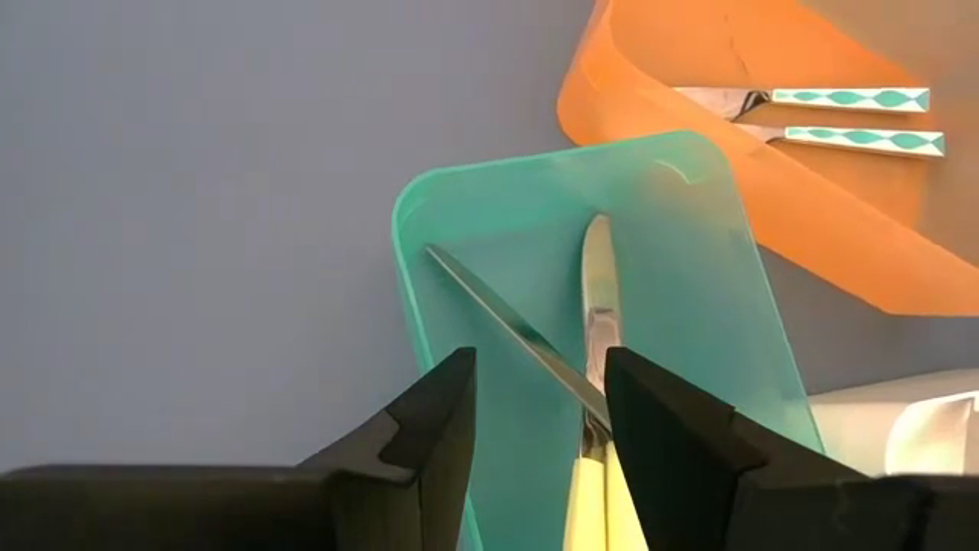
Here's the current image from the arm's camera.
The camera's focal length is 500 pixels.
**Camera view: the metal blade at (481, 291) left or right of the gripper?**
Left

**Camera view: the yellow handle at (586, 499) left or right of the gripper?**
Right

**Measure the gap from the fingertips to the teal tray at (505, 211). No need to be exact.**
4 in

